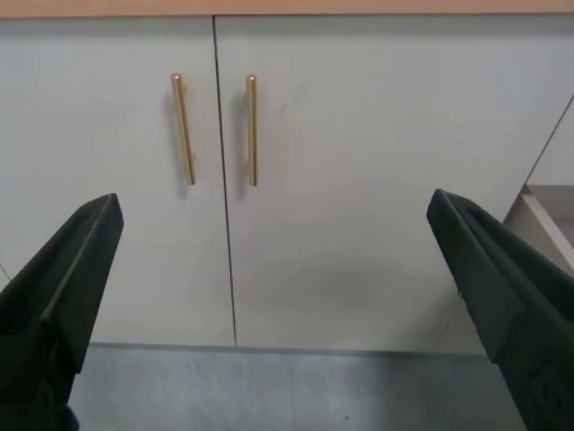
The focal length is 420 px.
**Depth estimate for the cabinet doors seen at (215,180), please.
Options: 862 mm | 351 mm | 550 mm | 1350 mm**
550 mm

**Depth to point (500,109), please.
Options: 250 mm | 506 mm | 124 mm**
506 mm

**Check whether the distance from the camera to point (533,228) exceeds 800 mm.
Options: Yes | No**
No

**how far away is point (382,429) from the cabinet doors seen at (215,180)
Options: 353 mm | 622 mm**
622 mm

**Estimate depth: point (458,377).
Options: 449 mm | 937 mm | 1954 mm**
937 mm

